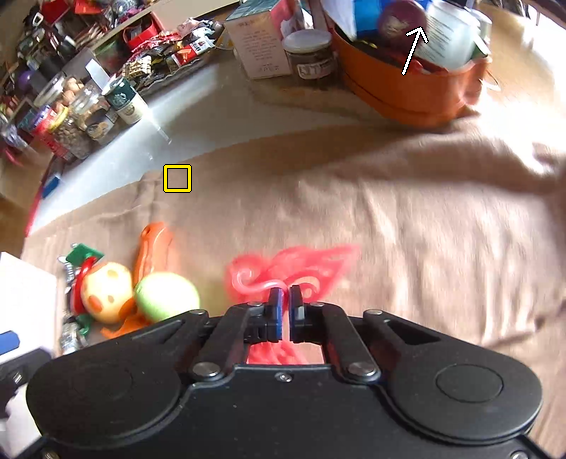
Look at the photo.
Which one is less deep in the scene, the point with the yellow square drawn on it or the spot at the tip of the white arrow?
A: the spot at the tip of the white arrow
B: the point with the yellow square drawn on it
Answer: A
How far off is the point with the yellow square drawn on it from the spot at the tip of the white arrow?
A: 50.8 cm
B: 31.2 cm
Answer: B
